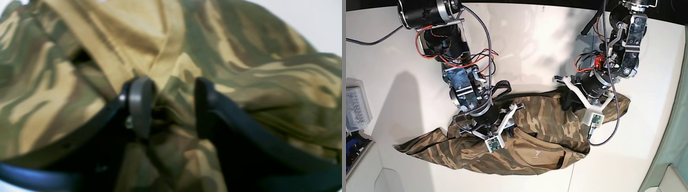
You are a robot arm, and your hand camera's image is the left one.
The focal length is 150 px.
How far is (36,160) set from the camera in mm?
46

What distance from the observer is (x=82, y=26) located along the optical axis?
10.4cm

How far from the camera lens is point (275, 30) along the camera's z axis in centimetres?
14.1
